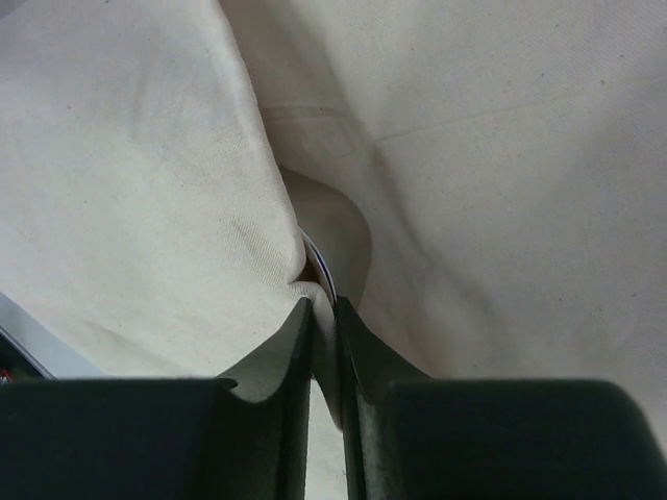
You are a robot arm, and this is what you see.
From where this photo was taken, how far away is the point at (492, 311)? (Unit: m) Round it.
Approximately 0.14 meters
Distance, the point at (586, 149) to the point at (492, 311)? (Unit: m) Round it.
Approximately 0.06 meters
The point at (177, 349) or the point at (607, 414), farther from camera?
The point at (177, 349)
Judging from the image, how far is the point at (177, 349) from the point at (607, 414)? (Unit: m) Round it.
Approximately 0.22 meters
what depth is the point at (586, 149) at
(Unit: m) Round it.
Approximately 0.11 meters
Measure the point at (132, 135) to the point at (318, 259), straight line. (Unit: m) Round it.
Approximately 0.10 meters
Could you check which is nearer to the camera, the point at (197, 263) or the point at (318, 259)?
The point at (318, 259)
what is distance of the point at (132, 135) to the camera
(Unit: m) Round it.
Approximately 0.17 meters
